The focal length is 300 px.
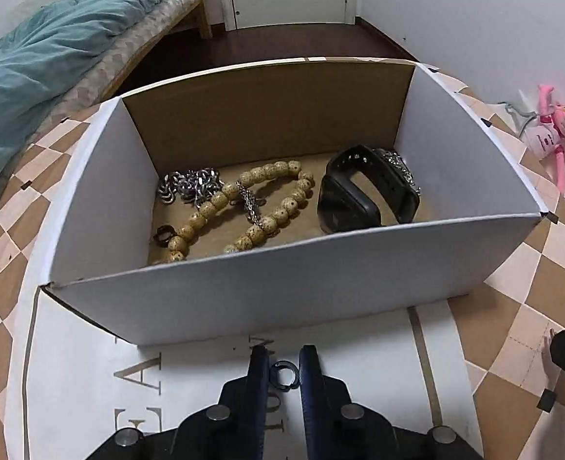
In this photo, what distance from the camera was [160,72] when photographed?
139.3 cm

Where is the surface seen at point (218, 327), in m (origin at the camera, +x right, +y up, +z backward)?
(-0.026, -0.039, -0.115)

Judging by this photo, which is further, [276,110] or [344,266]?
[276,110]

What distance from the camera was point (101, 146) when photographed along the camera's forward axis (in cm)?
11.6

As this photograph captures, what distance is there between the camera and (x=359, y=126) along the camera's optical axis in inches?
7.17

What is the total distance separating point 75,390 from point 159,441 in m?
0.093

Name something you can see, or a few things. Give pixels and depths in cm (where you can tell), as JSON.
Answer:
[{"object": "white cardboard box", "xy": [279, 296], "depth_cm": 9.7}, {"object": "small dark ring", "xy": [285, 374]}, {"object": "black watch", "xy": [357, 198], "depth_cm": 12.9}, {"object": "wooden bead strand", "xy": [201, 223]}, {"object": "white mat", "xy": [94, 374], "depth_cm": 11.7}, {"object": "silver chain", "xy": [189, 184]}]

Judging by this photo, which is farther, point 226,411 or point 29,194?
point 29,194

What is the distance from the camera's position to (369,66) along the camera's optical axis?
149mm

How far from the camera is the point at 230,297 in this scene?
9.2cm

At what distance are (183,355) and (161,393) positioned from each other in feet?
0.069

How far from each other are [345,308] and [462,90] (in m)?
0.314

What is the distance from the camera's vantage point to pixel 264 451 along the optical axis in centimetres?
9.8

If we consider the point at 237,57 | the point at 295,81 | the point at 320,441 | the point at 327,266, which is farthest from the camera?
the point at 237,57

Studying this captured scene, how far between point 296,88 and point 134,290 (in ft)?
0.446

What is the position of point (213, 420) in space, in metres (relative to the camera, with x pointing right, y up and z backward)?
(-0.019, -0.050, -0.067)

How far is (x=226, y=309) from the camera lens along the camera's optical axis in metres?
0.100

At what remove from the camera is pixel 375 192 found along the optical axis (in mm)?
174
